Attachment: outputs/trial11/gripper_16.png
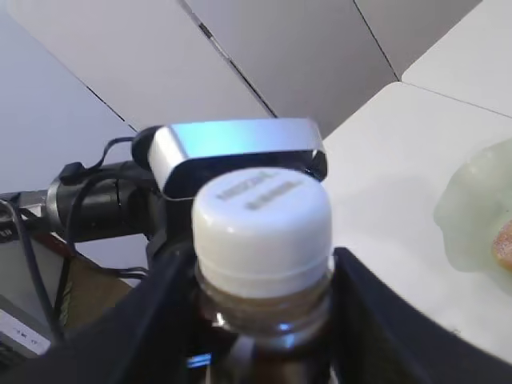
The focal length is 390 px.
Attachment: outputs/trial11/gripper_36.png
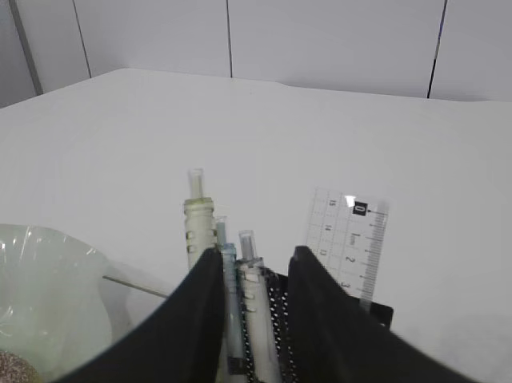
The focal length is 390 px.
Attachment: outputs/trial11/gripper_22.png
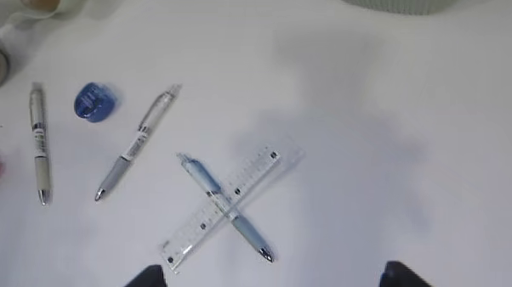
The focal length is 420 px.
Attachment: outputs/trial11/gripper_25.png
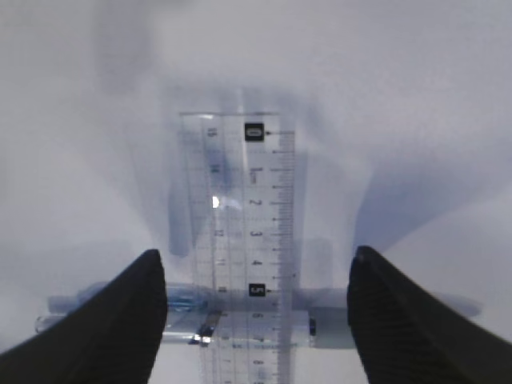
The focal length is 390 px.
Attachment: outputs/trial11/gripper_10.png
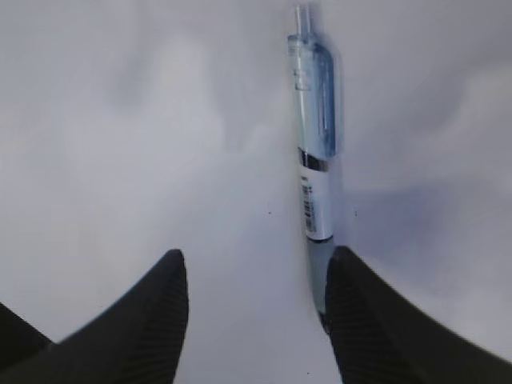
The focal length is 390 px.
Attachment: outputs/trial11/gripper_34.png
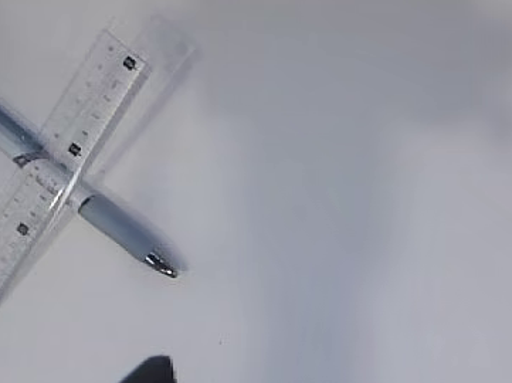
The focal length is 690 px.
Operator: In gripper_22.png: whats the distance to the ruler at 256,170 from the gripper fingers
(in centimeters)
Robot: around 27.4 centimeters
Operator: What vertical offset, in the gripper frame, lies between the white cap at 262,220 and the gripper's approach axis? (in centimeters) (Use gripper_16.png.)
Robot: up by 2.8 centimeters
